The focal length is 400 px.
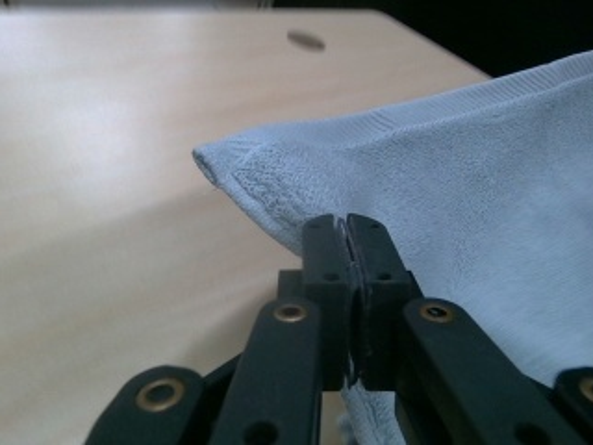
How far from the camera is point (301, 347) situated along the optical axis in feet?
0.207

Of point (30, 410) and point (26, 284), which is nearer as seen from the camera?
point (30, 410)

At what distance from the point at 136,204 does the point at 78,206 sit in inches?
1.27

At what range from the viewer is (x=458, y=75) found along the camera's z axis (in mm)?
603

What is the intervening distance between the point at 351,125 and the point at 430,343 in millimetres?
129

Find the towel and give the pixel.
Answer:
(512,186)

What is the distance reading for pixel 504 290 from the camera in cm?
22.7

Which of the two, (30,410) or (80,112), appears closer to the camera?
(30,410)

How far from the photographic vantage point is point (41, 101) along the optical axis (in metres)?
0.306

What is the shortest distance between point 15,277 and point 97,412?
0.274 ft

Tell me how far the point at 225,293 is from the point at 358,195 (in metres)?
0.105

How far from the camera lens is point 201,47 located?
1.444ft

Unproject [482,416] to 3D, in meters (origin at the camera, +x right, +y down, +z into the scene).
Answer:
(0.023, 0.024, 0.049)

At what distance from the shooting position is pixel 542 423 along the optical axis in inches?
1.90

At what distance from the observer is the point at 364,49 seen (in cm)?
56.9

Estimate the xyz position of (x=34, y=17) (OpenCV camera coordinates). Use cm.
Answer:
(-25.2, -19.7, 38.8)

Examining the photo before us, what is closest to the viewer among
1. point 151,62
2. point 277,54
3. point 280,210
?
point 280,210

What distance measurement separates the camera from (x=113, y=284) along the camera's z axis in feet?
0.700
